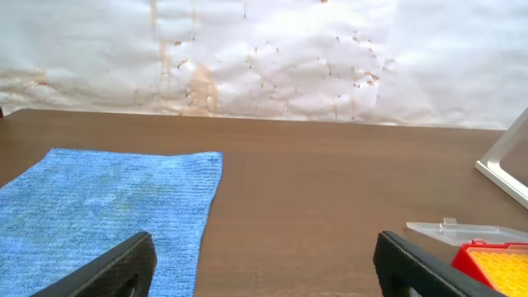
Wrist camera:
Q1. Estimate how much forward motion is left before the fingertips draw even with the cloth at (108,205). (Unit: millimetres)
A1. 193 millimetres.

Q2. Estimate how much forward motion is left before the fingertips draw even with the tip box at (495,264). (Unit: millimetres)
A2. 105 millimetres.

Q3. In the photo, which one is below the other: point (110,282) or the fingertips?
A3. Point (110,282).

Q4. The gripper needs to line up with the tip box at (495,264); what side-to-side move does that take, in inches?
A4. 7.9 inches right.

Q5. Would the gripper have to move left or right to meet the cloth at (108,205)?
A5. Left.

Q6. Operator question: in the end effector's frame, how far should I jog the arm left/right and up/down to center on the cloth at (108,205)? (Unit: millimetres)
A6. 208 millimetres left, 146 millimetres down.

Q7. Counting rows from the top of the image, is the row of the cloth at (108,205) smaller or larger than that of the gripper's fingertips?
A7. Smaller.

